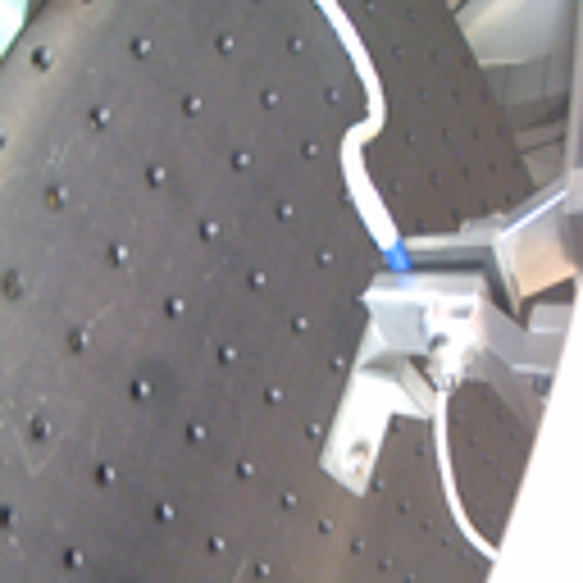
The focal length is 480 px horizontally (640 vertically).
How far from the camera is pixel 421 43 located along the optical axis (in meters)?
0.249

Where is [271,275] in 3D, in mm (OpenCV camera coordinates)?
(-7, -6, 189)

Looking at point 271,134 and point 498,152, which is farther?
point 498,152

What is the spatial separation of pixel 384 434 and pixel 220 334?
0.098 metres

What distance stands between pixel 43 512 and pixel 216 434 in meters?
0.066

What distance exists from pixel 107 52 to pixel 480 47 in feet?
3.553

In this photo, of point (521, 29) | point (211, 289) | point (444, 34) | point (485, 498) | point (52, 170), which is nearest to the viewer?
point (52, 170)

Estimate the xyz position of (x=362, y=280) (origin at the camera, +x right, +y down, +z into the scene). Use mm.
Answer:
(33, -5, 219)

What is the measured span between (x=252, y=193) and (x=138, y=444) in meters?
0.082

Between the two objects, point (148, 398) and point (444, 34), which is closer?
point (148, 398)

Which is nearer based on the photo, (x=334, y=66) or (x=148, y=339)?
(x=148, y=339)

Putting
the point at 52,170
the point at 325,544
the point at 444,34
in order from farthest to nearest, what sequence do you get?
the point at 444,34, the point at 325,544, the point at 52,170

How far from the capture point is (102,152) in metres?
0.149

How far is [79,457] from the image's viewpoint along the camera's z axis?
0.145 meters

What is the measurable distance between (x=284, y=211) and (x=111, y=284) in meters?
0.075

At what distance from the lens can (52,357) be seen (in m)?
0.140

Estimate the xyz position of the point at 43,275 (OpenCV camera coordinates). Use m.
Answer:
(-0.076, -0.005, 0.138)

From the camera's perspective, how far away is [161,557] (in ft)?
0.528

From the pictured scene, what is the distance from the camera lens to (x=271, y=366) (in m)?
0.189

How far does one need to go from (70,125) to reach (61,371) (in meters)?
0.059

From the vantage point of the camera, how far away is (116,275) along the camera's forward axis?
0.152 m

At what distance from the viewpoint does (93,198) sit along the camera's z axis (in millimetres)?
147

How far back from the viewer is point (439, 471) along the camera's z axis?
0.260 meters
